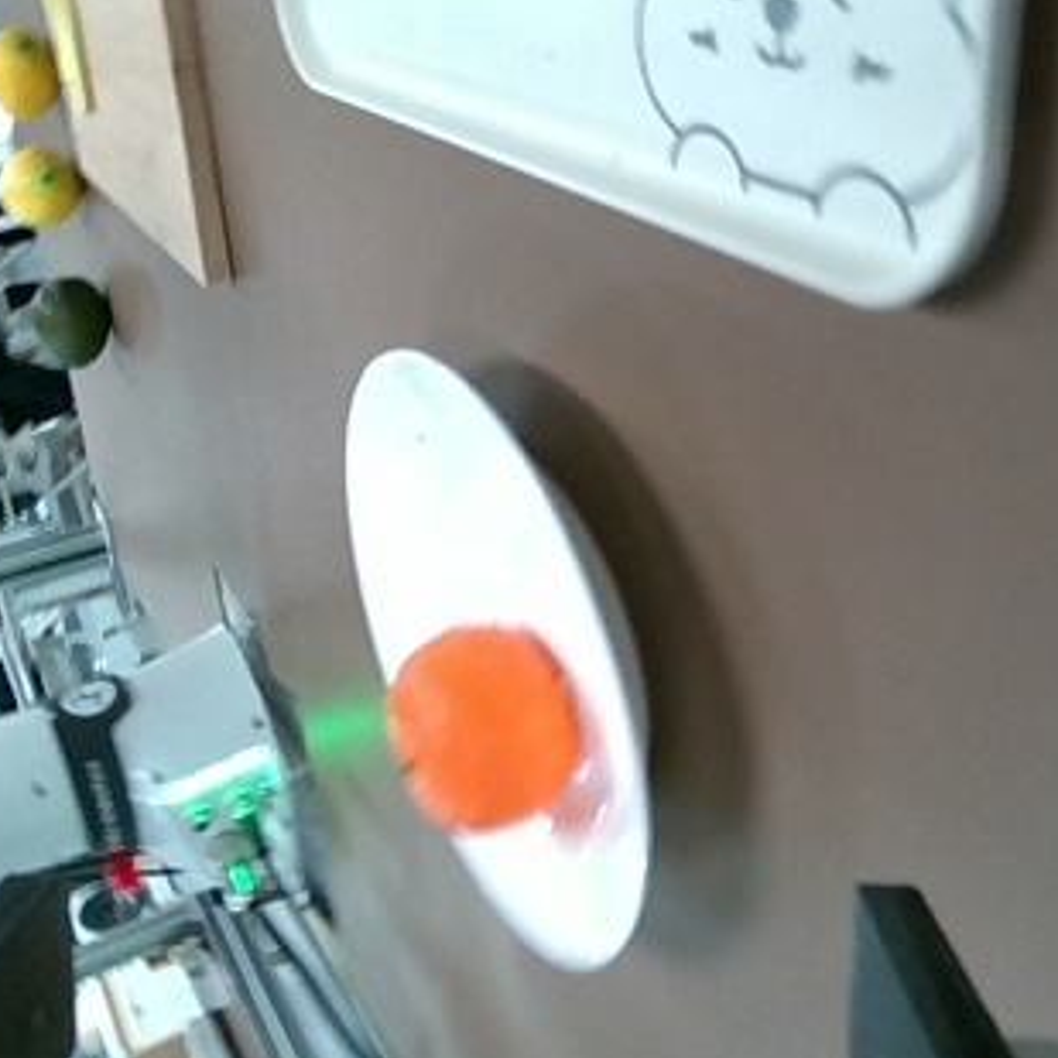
how wide would u say the orange seen at [477, 713] is
A. 6.1 cm B. 12.2 cm

A. 6.1 cm

Camera distance of the plate seen at [463, 535]?
A. 81.8 cm B. 31.8 cm C. 51.0 cm

C. 51.0 cm

How far is the orange seen at [477, 713] from me, looking through this camera?
A. 4.9 cm B. 10.3 cm C. 44.1 cm D. 21.3 cm

C. 44.1 cm

